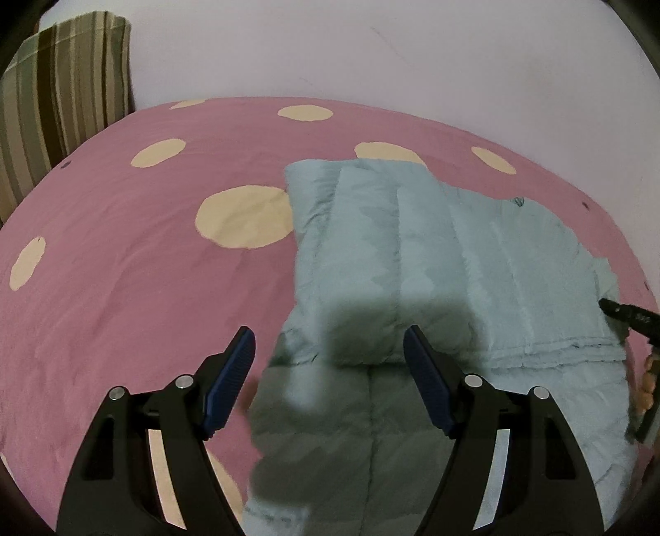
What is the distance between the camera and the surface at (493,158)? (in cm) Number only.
42.1
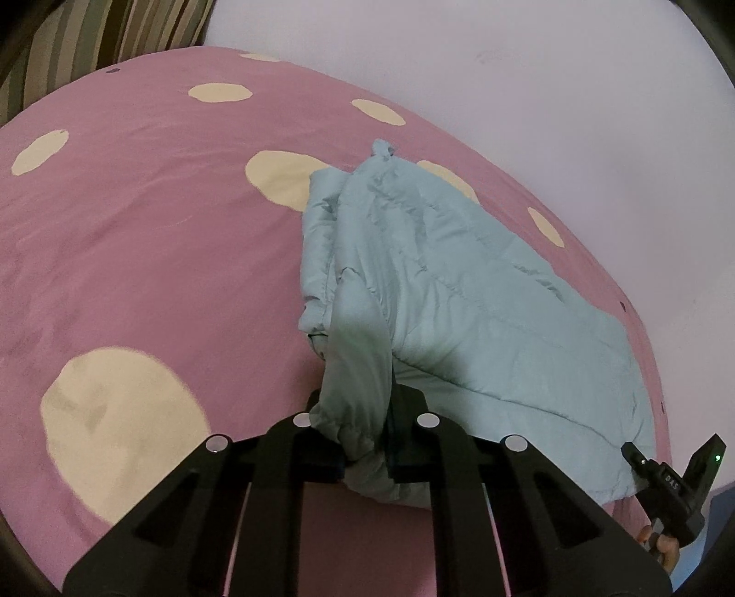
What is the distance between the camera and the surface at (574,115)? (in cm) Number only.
41.0
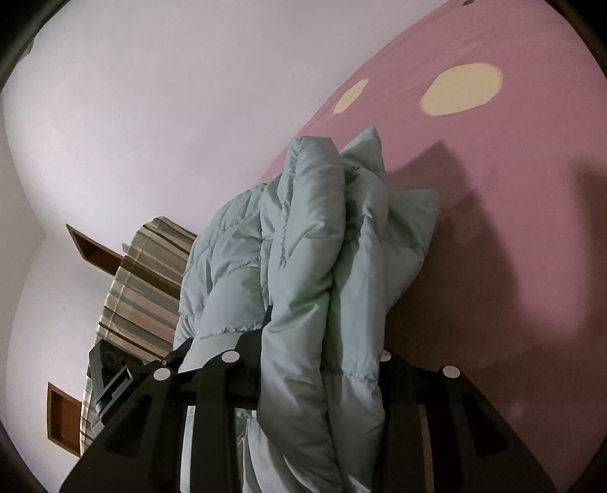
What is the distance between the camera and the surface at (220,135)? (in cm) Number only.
62.1
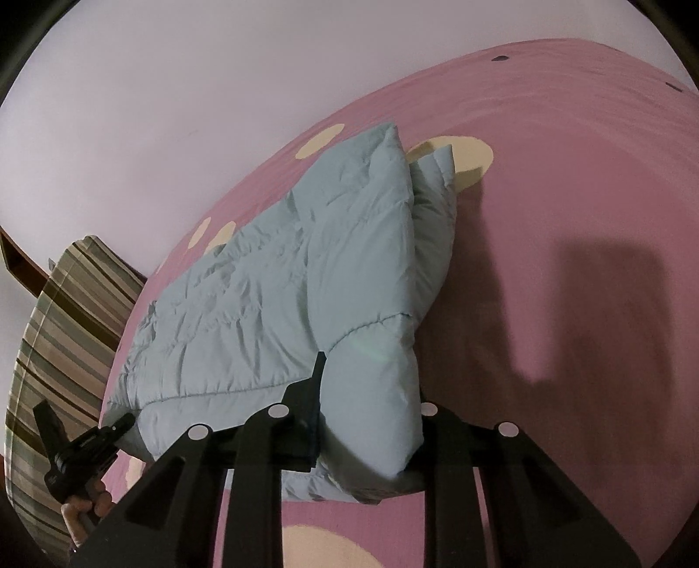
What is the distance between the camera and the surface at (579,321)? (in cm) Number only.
9.1
